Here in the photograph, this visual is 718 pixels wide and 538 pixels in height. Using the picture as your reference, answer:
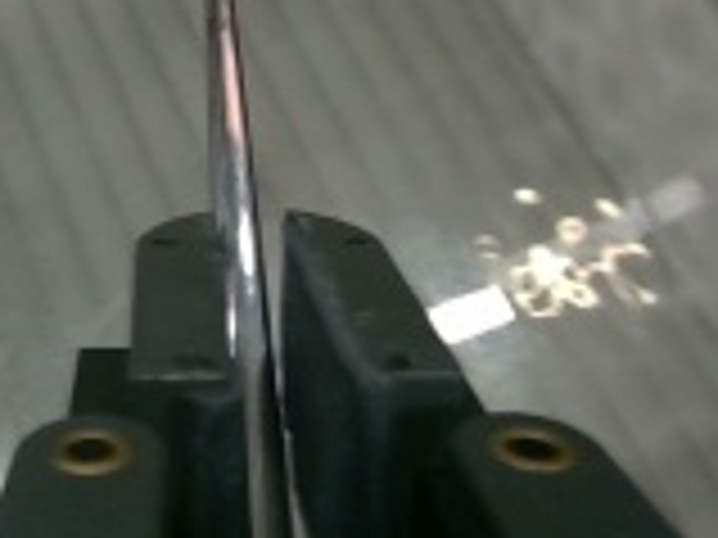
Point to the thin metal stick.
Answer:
(223, 92)

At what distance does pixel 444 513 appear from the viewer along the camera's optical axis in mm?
72

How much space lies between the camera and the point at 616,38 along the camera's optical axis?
201mm

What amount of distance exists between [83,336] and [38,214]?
0.028 metres

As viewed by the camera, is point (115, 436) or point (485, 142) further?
point (485, 142)

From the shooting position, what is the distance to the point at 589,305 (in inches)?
8.07

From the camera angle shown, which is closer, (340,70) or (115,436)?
(115,436)

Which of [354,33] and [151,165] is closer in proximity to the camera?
[151,165]

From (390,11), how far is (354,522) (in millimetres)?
165

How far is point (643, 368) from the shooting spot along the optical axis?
0.202 meters

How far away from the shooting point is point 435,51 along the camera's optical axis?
22.2 centimetres

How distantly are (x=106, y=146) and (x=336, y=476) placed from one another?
136mm

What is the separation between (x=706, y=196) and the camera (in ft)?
0.651

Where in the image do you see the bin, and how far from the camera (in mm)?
(657, 137), 203 mm

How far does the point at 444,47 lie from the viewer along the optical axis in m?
0.223

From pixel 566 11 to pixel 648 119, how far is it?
29 mm

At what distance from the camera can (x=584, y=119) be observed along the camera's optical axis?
0.218 meters

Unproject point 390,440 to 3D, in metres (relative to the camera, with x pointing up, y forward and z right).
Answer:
(-0.013, 0.077, 0.002)

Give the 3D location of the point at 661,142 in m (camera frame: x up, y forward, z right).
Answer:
(0.025, 0.202, 0.057)
